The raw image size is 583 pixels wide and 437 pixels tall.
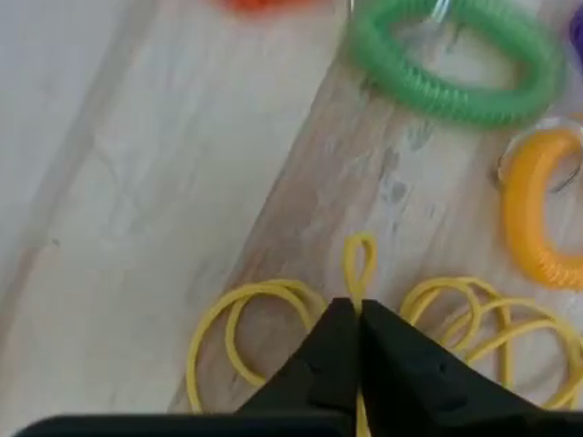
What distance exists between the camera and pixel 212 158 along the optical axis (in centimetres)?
11.4

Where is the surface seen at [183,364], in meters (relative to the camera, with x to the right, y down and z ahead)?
(-0.028, 0.038, 0.117)

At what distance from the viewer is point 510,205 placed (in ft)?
0.414

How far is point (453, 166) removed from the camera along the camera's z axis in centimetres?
12.8

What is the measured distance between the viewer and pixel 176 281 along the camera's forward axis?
115 mm

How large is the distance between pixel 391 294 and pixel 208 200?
0.187 ft

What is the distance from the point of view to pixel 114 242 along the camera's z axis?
0.111 meters

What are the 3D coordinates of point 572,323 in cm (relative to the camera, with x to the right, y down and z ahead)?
(9.3, 3.5, 14.4)

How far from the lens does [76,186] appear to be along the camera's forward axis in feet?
0.355

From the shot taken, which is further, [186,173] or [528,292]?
[528,292]

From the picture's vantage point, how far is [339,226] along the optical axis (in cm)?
12.3

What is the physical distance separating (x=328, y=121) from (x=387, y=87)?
0.058ft

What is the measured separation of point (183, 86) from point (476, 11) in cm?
8.1

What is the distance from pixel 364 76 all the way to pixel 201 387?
9.2 centimetres

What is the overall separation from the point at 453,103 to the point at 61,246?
10.5cm

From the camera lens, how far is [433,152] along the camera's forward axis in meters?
0.126

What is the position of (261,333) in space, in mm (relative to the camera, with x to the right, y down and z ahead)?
(-8, 31, 121)

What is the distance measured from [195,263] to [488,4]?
10.4 centimetres

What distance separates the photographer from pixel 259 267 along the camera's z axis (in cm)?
11.9

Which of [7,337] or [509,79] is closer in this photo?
[7,337]
